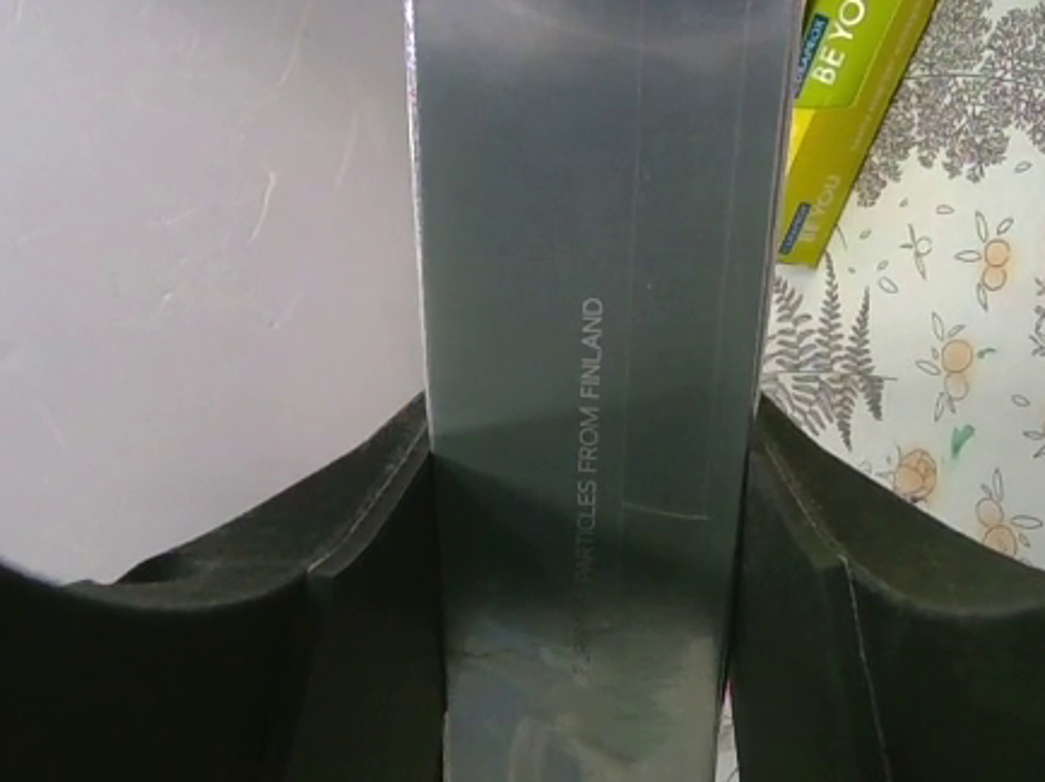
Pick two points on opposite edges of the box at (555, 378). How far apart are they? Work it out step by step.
Real size ≈ 3.6 cm
Edges: (427, 378), (757, 378)
Size in pixels = 757 - 427 = 330 px
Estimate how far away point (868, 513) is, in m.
0.088
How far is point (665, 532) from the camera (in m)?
0.111
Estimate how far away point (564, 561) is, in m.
0.112
